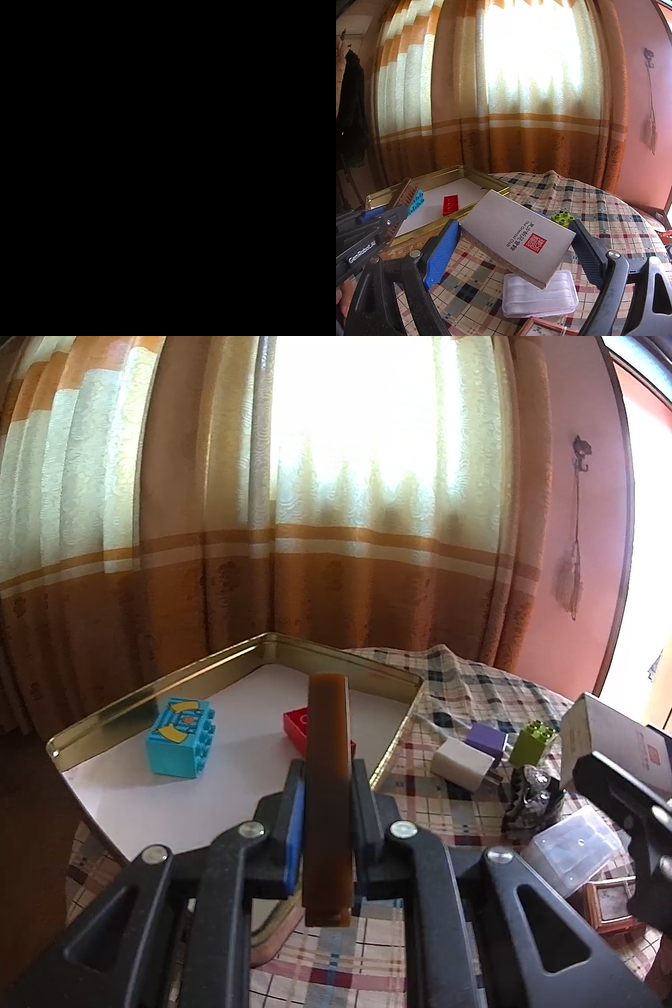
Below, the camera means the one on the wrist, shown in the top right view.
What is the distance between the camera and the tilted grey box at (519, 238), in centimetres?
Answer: Roughly 9.4cm.
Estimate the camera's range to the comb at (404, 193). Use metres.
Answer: Roughly 0.172m from the viewpoint.
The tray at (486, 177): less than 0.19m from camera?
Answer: no
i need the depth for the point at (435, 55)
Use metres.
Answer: The camera is 0.640m from the point at (435, 55).
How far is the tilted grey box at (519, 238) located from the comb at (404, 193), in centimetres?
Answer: Looks like 15.7cm.
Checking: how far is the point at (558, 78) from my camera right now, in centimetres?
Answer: 56.7cm, roughly.
